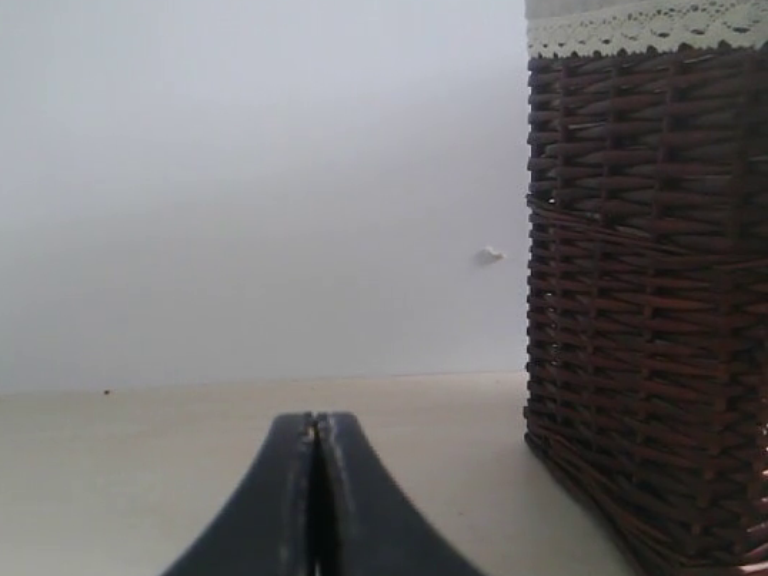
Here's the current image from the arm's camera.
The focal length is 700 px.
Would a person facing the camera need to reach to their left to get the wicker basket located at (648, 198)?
yes
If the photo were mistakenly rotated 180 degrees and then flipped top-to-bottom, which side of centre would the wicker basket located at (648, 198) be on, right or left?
left
